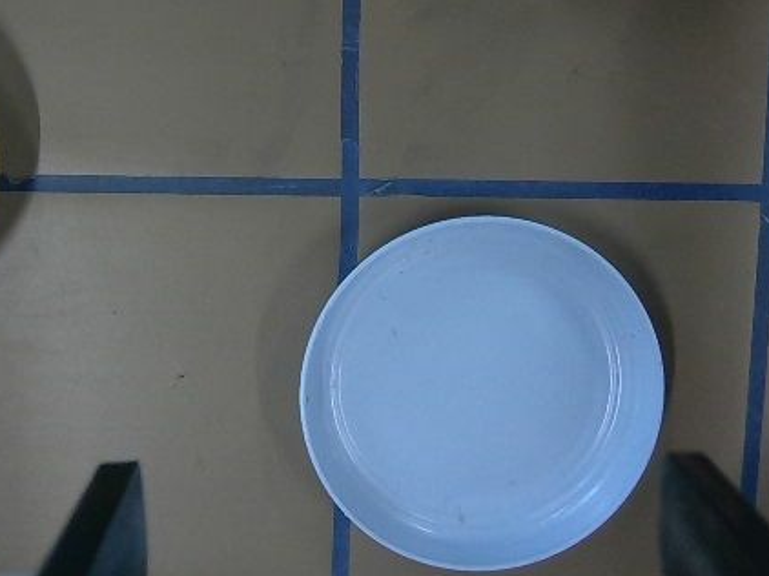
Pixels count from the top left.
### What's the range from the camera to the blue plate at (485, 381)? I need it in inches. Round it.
Its depth is about 19 in.

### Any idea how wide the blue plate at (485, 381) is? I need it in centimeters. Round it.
20 cm or so.

